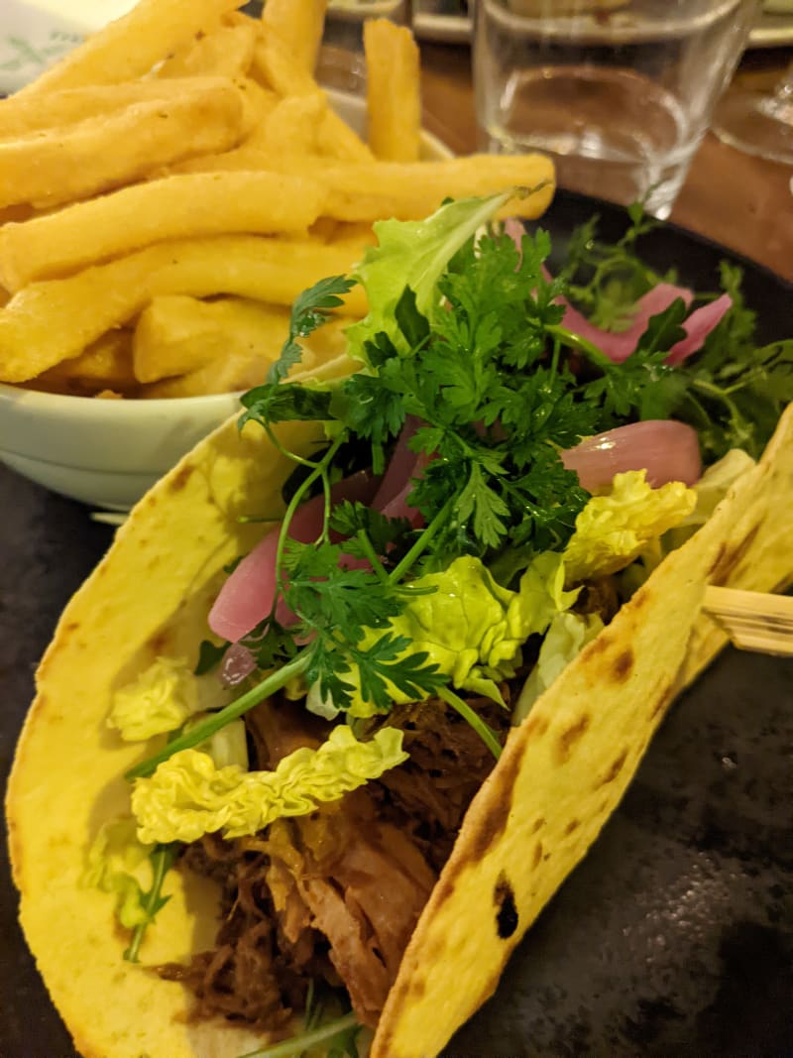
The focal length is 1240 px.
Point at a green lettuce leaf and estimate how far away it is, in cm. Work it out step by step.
Location: (255, 792)
Edges: (135, 814), (405, 753)
Size in pixels = √((405 − 135)² + (814 − 753)²) = 277 px
Real size ≈ 4.4 cm
Depth = focal length × real size / size in pixels = 1240 × 4.4 / 277 = 19.7 cm
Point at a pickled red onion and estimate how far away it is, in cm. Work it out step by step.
Location: (260, 564)
Edges: (214, 632), (360, 471)
Size in pixels = √((360 − 214)² + (632 − 471)²) = 217 px
Real size ≈ 3.7 cm
Depth = focal length × real size / size in pixels = 1240 × 3.7 / 217 = 21.1 cm
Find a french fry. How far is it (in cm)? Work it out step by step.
Location: (417, 184)
Edges: (218, 165), (551, 184)
Size in pixels = √((551 − 218)² + (184 − 165)²) = 334 px
Real size ≈ 6.7 cm
Depth = focal length × real size / size in pixels = 1240 × 6.7 / 334 = 24.9 cm
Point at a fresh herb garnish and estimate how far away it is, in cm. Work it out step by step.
Location: (153, 896)
Edges: (130, 962), (170, 843)
Size in pixels = √((170 − 130)² + (962 − 843)²) = 126 px
Real size ≈ 2.1 cm
Depth = focal length × real size / size in pixels = 1240 × 2.1 / 126 = 20.7 cm
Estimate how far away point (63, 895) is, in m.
0.207
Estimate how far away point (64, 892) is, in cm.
20.7
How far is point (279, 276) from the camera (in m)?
0.230
